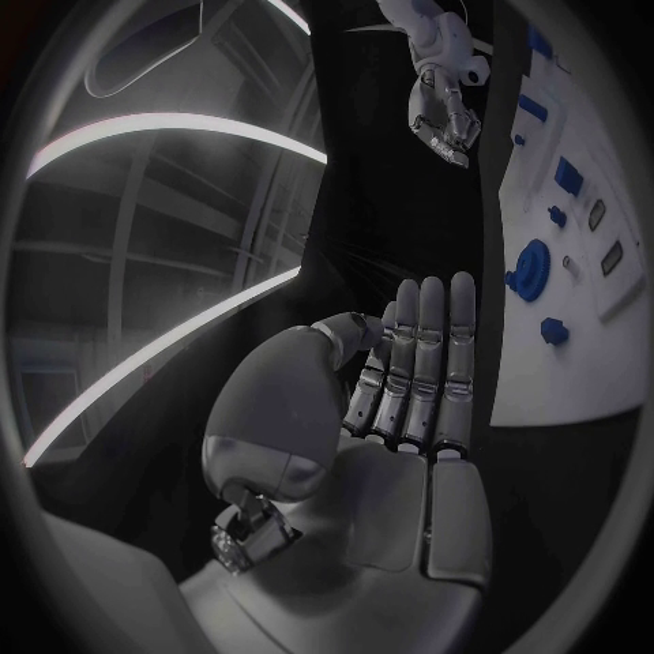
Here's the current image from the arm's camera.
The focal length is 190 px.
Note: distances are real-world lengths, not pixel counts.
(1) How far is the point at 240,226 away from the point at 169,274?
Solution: 1.05 m
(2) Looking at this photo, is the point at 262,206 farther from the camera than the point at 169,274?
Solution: yes
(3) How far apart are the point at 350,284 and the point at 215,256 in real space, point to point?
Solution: 1.83 m
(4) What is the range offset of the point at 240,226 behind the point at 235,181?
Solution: 0.32 m
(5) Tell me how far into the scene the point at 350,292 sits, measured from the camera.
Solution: 1.36 m
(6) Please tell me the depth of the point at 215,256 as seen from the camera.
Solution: 2.07 m
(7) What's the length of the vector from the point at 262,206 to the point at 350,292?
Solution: 1.94 m
